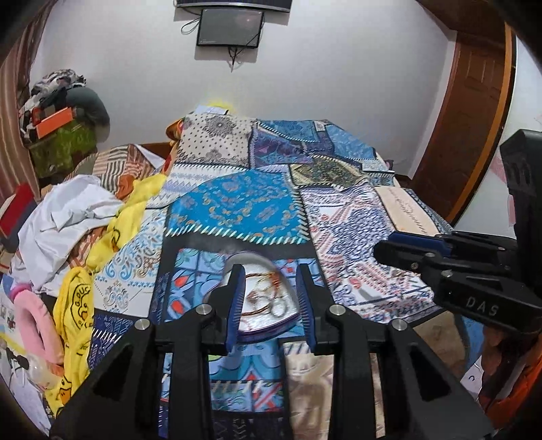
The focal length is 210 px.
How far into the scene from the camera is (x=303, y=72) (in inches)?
46.97

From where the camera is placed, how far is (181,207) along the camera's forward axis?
0.981 feet

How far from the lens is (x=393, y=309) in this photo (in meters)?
0.183

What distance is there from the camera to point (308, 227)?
1.102ft

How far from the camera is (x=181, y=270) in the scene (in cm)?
23.3

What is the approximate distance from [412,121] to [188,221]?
218.1 centimetres

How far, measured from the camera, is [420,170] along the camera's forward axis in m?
1.821

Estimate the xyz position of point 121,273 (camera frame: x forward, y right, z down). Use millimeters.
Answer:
(233, -215, 79)

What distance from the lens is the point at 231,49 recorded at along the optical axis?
998 mm

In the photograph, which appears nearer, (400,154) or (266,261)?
(266,261)

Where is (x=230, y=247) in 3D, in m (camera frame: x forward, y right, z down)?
(0.275, -0.055, 0.039)

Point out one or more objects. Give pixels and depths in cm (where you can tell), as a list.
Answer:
- patchwork bedspread (234, 210): 33.4 cm
- heart-shaped purple-rimmed jewelry box (268, 330): 17.9 cm
- wooden door (474, 112)

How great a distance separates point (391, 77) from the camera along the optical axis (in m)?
1.241

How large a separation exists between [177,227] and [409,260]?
11.06 inches

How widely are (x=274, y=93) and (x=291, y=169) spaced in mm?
1070

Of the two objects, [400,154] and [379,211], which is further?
[400,154]

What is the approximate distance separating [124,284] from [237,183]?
269 mm

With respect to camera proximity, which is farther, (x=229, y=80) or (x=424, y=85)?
(x=424, y=85)
